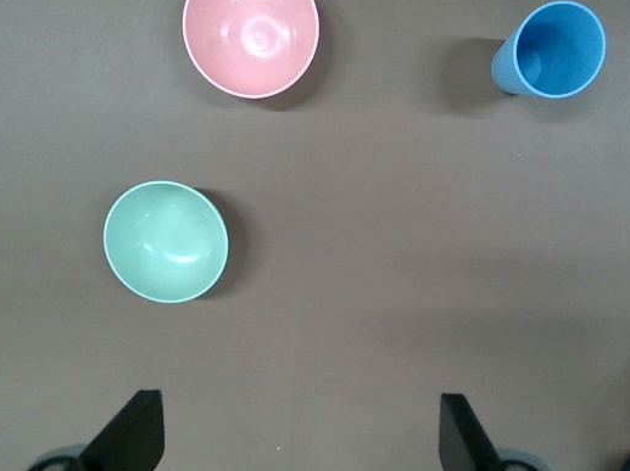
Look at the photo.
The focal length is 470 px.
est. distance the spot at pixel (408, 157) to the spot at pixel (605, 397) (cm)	40
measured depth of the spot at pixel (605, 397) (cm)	58
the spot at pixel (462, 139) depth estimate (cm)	53
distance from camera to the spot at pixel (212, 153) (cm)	55
